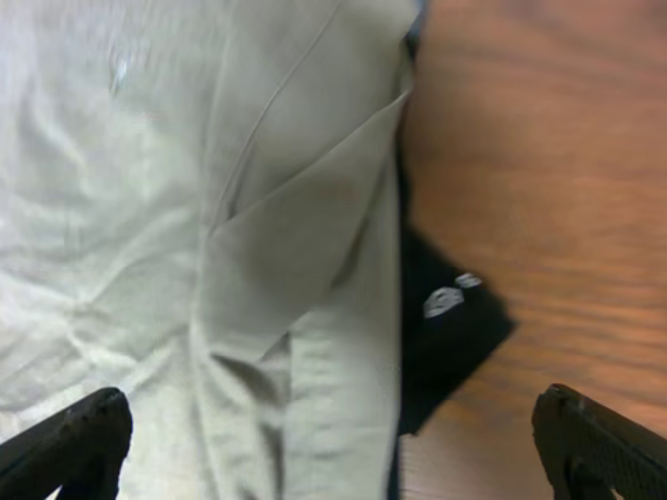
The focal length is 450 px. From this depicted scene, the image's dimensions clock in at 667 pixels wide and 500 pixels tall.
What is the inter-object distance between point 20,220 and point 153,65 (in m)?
0.108

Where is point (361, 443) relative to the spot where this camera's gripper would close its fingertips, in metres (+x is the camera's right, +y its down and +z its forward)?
(0.014, 0.057, 0.116)

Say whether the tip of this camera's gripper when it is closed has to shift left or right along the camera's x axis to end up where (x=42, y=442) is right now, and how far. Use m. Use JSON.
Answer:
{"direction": "left", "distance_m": 0.045}

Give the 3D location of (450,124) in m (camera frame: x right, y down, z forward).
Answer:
(0.071, -0.076, 0.272)

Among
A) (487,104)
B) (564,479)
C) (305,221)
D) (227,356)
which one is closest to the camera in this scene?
(564,479)

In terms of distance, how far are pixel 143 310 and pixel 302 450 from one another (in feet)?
0.334

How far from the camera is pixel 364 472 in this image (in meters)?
0.209

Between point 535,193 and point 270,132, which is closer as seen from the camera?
point 270,132

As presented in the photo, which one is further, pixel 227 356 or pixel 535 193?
pixel 535 193

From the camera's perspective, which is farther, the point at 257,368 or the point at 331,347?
the point at 331,347

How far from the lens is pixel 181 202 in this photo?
226 mm

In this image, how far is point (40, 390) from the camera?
0.216m

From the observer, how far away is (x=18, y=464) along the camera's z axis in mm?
65

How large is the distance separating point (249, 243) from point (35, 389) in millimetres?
128

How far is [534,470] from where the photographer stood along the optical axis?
0.760 ft

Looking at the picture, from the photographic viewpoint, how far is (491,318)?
23.6 cm

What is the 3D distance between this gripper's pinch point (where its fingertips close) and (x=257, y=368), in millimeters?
109

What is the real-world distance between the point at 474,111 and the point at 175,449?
24.5 centimetres

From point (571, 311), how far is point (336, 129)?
16.1cm

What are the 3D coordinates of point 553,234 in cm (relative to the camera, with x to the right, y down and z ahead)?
(12.5, -0.9, 25.5)

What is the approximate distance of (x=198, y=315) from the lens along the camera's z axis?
0.636 ft

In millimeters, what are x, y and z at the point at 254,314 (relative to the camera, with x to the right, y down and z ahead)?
(-34, 28, 196)

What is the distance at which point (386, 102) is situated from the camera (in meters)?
0.240

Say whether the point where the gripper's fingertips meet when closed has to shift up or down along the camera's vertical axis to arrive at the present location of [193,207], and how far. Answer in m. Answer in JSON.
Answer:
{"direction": "up", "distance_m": 0.055}

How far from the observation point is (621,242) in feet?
0.822

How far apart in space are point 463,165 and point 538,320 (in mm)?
97

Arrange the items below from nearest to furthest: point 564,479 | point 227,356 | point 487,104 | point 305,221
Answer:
1. point 564,479
2. point 227,356
3. point 305,221
4. point 487,104
